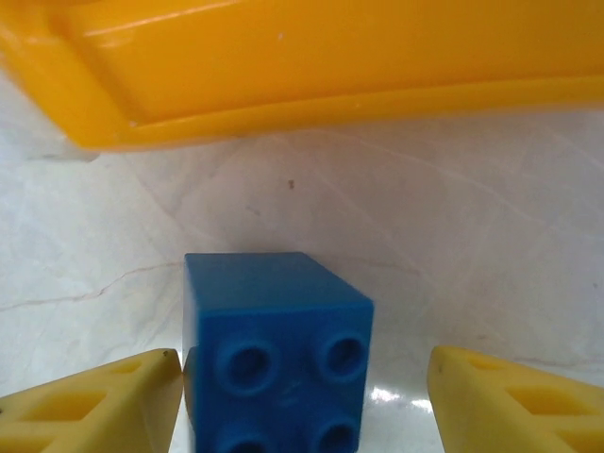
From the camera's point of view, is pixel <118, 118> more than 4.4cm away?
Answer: yes
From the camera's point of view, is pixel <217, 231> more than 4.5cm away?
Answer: yes
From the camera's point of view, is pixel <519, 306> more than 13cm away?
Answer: no
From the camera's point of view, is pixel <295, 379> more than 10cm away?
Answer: no
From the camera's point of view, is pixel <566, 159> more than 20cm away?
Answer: no
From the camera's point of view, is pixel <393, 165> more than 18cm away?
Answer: no
